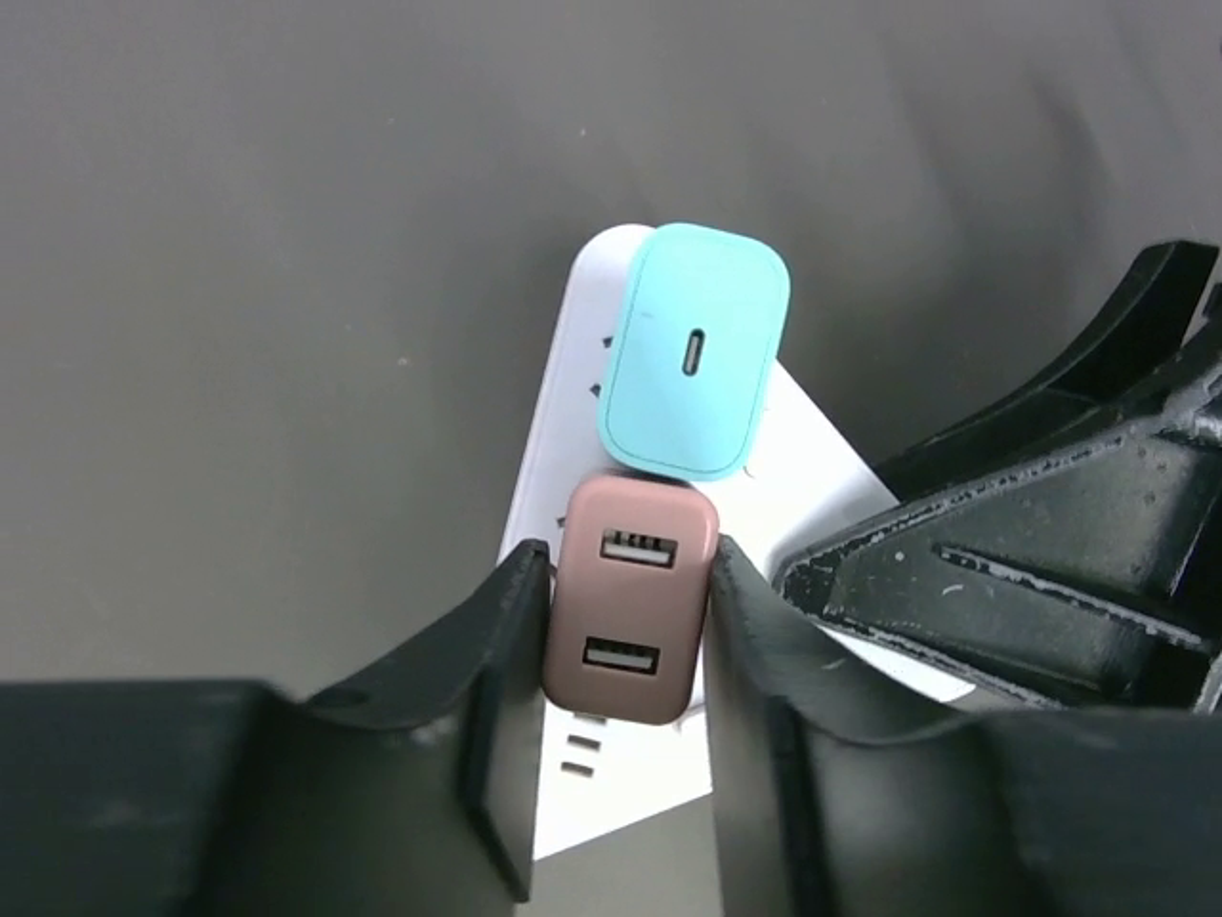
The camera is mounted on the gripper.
(1) Image-space vertical direction needed to move the brown plug at (632, 602) onto the teal plug at (694, 354): up or down?
Solution: up
(2) Given a 6cm finger opening, is the brown plug at (632, 602) too wide? Answer yes or no.
Solution: no
(3) the spot where the brown plug at (632, 602) is: what camera-relative move (left/right, up/down, forward/back) gets the white power strip at (560, 432) there?
Solution: right: 1.5cm, down: 2.9cm and back: 4.1cm
